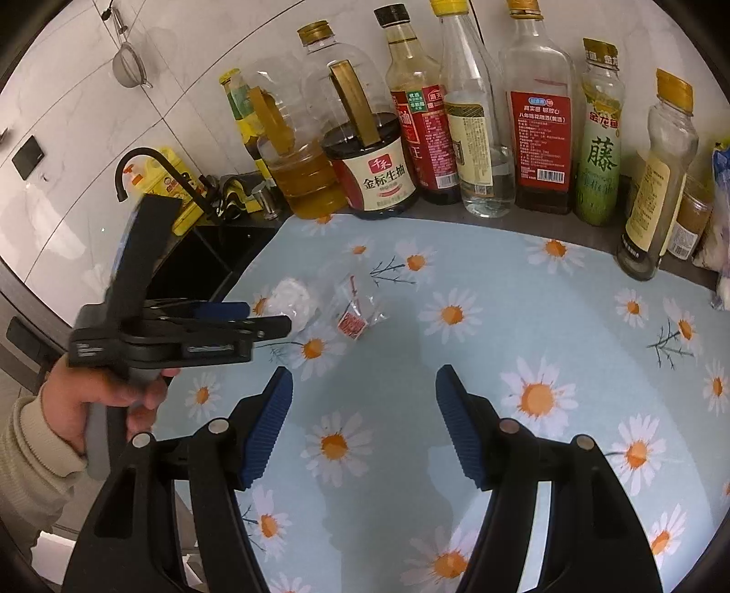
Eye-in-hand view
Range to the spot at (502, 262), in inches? About 9.7 in.
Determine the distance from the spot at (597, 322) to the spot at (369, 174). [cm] I'd say 27.7 cm.
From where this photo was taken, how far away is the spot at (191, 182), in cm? It's 57.3 cm away.
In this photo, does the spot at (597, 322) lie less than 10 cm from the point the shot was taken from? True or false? False
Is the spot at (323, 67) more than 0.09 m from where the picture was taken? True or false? True
